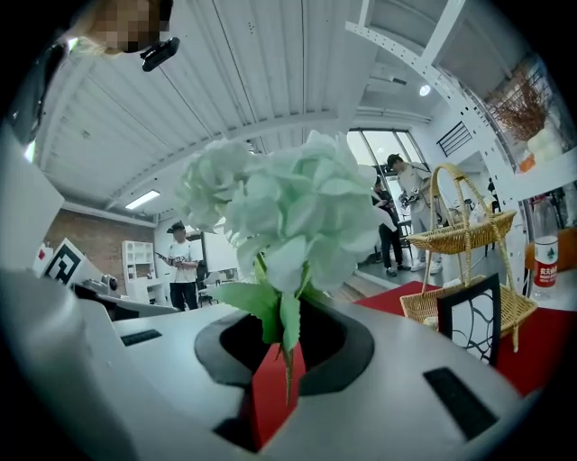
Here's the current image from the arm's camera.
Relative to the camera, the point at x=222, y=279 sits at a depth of 11.0 ft.
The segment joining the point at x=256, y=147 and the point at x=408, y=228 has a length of 12.2 ft.
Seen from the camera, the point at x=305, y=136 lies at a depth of 7.2 ft.
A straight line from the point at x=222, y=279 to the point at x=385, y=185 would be 17.9 ft long.
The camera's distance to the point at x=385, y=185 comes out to 11.6 ft.
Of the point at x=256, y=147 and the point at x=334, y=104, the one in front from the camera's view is the point at x=334, y=104.
